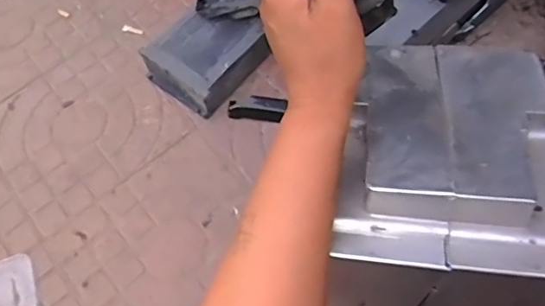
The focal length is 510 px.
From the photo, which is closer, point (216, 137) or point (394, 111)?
point (394, 111)

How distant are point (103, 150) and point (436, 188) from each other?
674 mm

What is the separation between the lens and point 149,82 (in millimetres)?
932

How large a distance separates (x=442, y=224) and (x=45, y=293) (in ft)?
2.105

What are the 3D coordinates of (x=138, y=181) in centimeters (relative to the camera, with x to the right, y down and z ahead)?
(-22.1, 4.6, 85.4)

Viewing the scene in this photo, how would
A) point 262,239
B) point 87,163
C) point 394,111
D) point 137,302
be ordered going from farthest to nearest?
point 87,163 → point 137,302 → point 394,111 → point 262,239

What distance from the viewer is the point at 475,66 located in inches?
17.12

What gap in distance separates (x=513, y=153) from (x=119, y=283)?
0.606 metres

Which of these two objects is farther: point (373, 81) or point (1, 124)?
point (1, 124)

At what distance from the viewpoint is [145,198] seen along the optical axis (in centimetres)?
83.9

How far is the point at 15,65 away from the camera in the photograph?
0.988 meters

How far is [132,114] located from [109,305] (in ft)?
1.069

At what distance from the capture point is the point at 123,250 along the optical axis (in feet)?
2.618

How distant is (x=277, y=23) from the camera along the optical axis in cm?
33.3

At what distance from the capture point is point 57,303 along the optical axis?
30.30 inches

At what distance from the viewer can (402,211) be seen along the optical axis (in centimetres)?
35.7

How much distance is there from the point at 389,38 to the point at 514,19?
313 mm

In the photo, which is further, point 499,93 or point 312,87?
point 499,93

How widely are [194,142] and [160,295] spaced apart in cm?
25.4

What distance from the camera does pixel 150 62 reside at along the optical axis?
0.882m

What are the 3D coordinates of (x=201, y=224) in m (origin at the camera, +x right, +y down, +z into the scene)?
(-0.109, 0.110, 0.804)

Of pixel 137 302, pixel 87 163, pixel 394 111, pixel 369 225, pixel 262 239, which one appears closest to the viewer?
pixel 262 239

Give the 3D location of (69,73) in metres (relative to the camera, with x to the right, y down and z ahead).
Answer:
(-0.383, -0.152, 0.968)
